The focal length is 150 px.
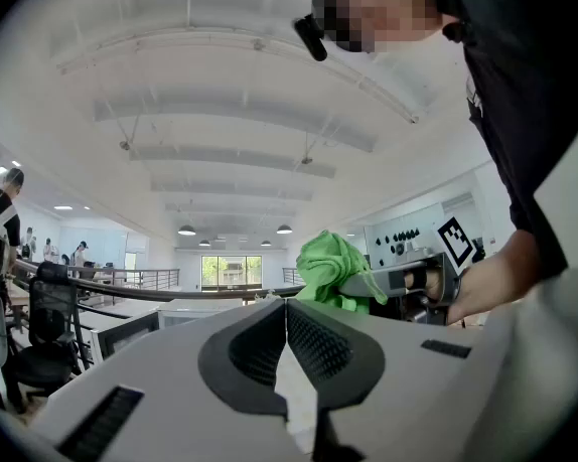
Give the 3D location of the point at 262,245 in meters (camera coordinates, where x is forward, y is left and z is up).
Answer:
(7.062, 1.253, -0.667)

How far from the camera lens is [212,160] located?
3.168 meters

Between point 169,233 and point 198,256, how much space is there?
1704 mm

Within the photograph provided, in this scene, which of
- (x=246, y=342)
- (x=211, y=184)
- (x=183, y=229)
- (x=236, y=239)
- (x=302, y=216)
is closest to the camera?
(x=246, y=342)

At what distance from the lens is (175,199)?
430.7cm

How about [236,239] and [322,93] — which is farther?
[236,239]

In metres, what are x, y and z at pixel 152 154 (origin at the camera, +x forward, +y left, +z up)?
(2.560, 3.169, 1.769)

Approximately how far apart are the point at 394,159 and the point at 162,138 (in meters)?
4.913

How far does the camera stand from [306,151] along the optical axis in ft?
10.145

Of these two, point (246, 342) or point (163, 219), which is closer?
point (246, 342)

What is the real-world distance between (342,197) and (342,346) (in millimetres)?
4448

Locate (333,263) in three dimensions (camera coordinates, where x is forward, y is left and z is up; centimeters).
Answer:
(13.9, -4.2, -3.0)

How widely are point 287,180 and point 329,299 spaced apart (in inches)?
180.05

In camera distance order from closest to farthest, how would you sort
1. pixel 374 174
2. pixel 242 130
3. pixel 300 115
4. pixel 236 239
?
1. pixel 300 115
2. pixel 242 130
3. pixel 374 174
4. pixel 236 239

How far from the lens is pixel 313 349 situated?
7.6 cm

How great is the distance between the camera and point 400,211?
157.09 inches

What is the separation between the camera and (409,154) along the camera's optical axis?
2326mm

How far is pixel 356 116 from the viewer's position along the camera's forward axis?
7.558ft

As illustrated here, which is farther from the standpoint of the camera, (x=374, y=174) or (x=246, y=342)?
(x=374, y=174)

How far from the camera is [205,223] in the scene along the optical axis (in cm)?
593.0

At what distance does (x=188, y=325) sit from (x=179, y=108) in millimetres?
3079

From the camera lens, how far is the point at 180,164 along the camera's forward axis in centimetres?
314.2

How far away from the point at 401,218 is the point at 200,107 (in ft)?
19.112
